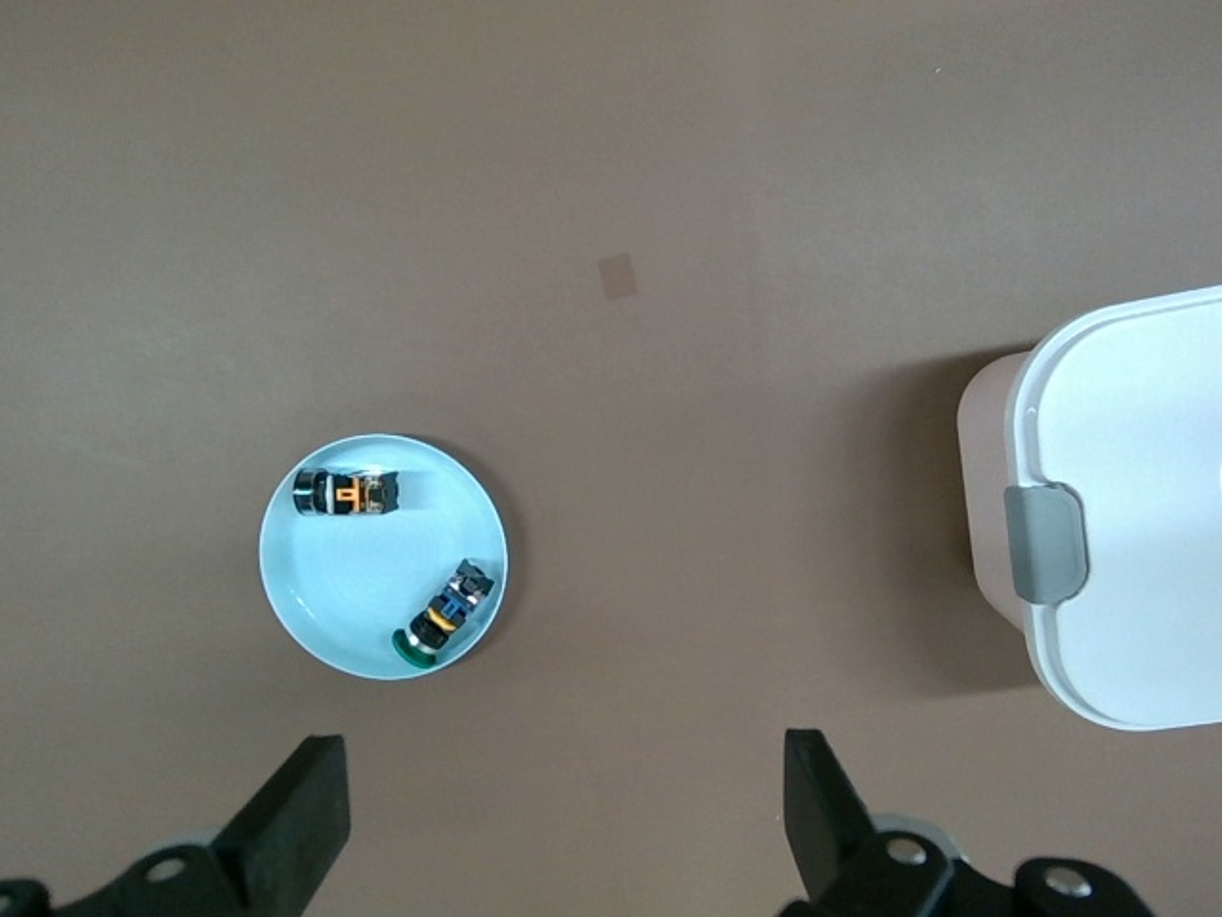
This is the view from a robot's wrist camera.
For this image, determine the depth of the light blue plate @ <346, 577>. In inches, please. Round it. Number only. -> 22
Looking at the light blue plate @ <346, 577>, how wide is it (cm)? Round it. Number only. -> 18
